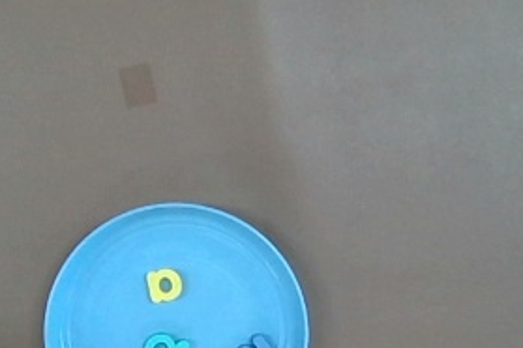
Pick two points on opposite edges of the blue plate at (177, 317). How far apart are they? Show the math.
Actual size: about 19.7 cm
Edge pixels: (45, 333), (308, 333)
Size in the image = 308 - 45 = 263 px
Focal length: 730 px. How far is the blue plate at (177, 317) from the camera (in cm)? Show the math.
Depth = focal length * actual size / size in the image = 730 * 19.7 / 263 = 54.7 cm
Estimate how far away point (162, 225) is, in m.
0.549
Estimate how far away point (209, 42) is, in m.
0.541
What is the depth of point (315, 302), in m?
0.566
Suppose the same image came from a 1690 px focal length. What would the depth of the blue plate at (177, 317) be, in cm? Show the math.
Depth = focal length * actual size / size in the image = 1690 * 19.7 / 263 = 126.6 cm
